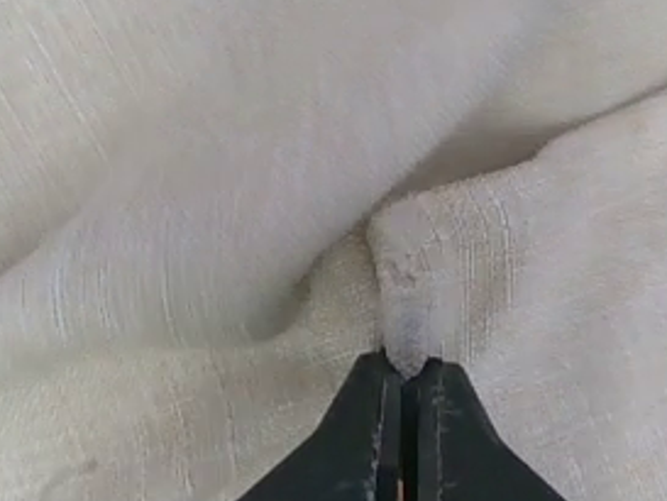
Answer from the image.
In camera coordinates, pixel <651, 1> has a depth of 0.165 metres.
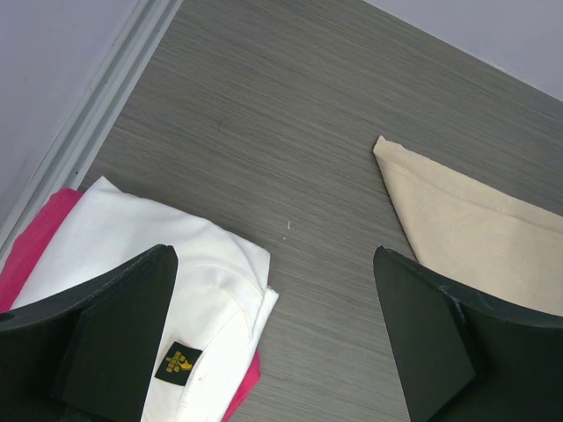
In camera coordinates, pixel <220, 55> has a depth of 0.458 metres.
